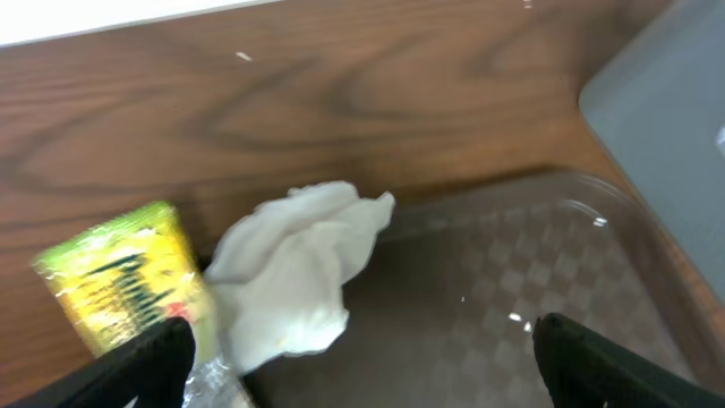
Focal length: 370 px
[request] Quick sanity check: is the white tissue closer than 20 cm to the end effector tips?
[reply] Yes
